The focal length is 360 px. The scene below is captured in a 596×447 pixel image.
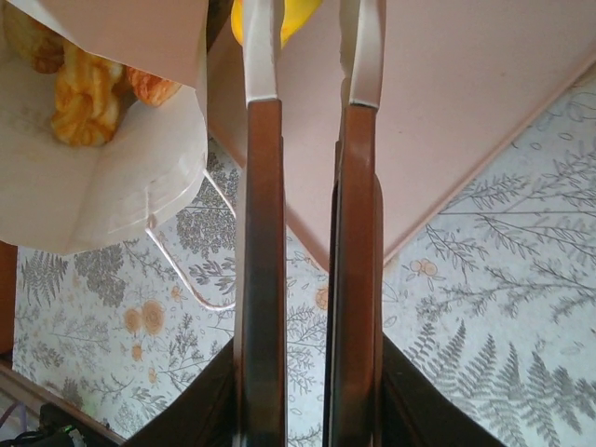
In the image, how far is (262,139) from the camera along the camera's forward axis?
0.252 feet

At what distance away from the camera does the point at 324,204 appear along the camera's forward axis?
0.30 meters

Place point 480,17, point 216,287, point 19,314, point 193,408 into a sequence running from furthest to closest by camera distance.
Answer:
point 19,314, point 216,287, point 480,17, point 193,408

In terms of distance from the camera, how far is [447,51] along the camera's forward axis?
0.25 metres

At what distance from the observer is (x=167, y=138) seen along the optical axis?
1.108ft

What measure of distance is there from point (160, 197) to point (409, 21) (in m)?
0.23

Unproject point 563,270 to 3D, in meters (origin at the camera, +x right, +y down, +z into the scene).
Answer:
(0.157, 0.026, 0.213)

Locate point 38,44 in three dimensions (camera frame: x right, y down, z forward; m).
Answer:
(-0.253, -0.177, 0.348)

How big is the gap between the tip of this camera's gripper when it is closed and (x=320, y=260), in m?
0.20

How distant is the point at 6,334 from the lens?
67.6 cm

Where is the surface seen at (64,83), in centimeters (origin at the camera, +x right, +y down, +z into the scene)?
(-21.9, -13.4, 33.5)

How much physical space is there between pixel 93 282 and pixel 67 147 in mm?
207

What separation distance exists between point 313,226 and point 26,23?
33.0 centimetres

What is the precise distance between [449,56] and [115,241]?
27.9 cm

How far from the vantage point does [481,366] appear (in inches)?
9.29

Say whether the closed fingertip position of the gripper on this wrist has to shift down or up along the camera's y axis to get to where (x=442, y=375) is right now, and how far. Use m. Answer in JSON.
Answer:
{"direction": "down", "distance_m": 0.071}

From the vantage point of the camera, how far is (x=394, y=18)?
0.880 feet

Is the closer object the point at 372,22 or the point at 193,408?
the point at 193,408

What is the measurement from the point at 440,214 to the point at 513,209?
44mm

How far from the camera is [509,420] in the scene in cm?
22.7

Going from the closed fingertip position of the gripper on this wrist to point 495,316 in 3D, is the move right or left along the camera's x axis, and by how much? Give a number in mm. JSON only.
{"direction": "right", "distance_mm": 125}

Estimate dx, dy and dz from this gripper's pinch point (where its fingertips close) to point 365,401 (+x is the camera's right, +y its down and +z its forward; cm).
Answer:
(1.0, -0.1, -3.1)

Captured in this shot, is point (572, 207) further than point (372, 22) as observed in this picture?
Yes

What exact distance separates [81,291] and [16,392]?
26.9 centimetres

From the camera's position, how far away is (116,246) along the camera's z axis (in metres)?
0.46

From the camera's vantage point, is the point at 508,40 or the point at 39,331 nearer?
the point at 508,40

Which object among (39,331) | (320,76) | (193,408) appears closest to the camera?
(193,408)
